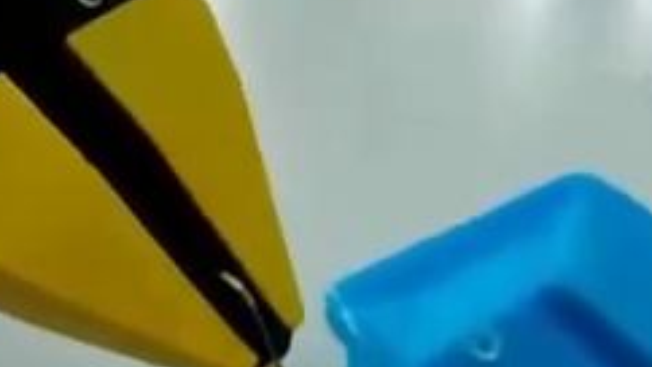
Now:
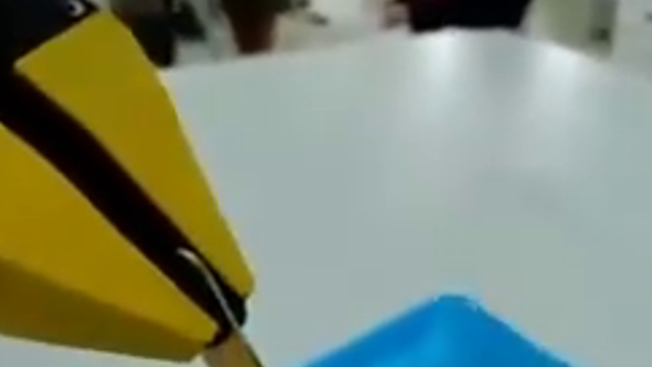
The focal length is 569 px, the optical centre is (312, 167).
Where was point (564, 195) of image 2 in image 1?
out of view
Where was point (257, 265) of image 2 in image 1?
[346, 155]
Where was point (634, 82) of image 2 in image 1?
out of view
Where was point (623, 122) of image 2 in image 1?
out of view
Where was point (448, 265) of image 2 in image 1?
[561, 161]
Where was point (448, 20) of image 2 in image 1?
out of view
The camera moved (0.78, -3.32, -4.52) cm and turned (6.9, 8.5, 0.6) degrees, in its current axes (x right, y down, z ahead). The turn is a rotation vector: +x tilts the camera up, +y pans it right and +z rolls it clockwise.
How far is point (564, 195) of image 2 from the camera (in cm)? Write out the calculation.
Match in image 1: out of view, so can't triangulate
Estimated depth ≈ 48.4 cm
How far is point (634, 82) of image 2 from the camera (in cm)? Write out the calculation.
Match in image 1: out of view, so can't triangulate
Estimated depth ≈ 85.4 cm
